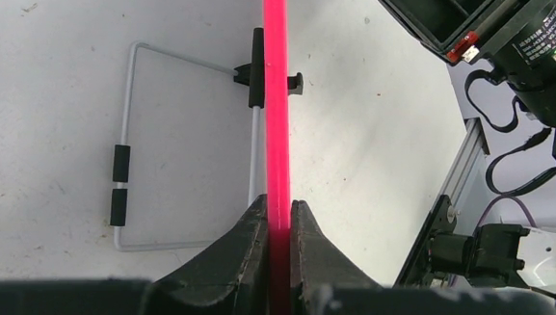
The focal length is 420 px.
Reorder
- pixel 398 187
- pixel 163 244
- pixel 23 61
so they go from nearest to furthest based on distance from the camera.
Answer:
pixel 23 61 < pixel 163 244 < pixel 398 187

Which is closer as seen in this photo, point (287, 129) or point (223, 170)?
point (287, 129)

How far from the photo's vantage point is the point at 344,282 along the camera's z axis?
0.248 ft

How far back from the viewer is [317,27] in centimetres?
46.5

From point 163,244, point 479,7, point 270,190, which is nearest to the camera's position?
point 270,190

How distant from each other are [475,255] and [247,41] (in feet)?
1.40

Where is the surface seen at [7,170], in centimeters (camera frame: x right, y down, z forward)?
(-16.3, 0.8, 25.8)

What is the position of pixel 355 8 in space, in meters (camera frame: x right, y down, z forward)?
(0.097, -0.187, 0.518)

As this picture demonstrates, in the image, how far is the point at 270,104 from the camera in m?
0.12

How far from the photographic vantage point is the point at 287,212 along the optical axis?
0.12 meters

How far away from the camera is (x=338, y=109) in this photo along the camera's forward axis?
493 mm

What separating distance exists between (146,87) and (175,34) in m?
0.05

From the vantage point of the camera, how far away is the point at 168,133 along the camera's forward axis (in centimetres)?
33.4

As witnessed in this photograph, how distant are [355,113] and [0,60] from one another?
0.37 metres

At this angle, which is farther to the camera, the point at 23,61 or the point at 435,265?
the point at 435,265

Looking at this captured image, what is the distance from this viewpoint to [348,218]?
0.50 metres

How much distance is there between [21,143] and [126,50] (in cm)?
9.6

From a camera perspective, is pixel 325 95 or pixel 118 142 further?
pixel 325 95

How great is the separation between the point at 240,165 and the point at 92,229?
0.458ft

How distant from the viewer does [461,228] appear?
742 mm

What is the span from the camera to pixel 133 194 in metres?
0.31

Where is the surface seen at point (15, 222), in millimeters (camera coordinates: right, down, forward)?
(-160, 40, 261)
